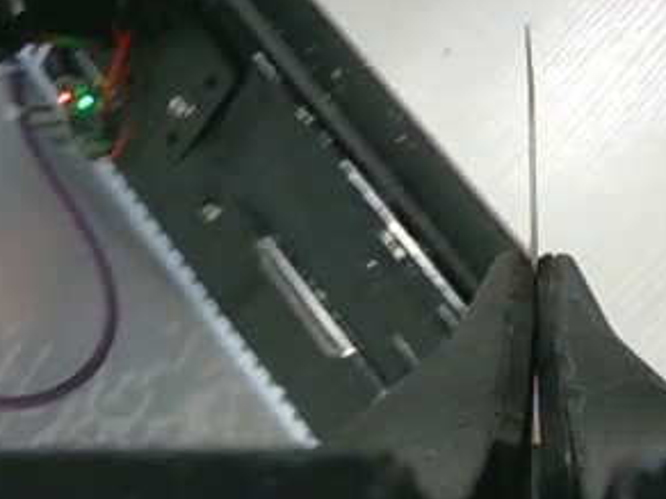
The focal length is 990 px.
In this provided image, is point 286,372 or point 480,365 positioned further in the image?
point 286,372

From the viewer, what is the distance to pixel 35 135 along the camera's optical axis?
592 millimetres

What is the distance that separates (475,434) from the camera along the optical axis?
0.08 metres

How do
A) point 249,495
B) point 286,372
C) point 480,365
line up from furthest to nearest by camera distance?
point 286,372, point 480,365, point 249,495

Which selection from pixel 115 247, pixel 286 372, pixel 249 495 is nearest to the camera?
pixel 249 495

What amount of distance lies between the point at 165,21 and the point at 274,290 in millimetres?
142

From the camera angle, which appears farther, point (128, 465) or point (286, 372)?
point (286, 372)

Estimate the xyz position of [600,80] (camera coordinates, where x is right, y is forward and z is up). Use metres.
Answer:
(0.105, 0.373, 0.066)

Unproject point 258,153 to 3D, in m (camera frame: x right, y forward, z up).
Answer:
(-0.033, 0.489, 0.047)

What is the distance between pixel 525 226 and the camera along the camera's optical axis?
409 millimetres

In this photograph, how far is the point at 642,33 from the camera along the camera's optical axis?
0.36 m

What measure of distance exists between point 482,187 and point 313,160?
9.0 cm

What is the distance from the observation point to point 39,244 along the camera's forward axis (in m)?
0.61

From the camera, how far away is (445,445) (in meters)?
0.08

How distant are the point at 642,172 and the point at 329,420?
0.20m

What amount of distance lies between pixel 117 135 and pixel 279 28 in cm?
11.8

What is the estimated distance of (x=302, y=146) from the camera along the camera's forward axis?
473 mm

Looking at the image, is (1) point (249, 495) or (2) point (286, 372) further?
(2) point (286, 372)

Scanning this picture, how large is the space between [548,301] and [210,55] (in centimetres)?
39.1

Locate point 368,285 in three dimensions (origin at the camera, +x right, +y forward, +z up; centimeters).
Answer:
(1.8, 46.6, -1.6)

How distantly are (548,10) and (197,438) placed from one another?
0.30m

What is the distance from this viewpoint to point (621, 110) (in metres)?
0.37

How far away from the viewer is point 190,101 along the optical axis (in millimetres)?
501
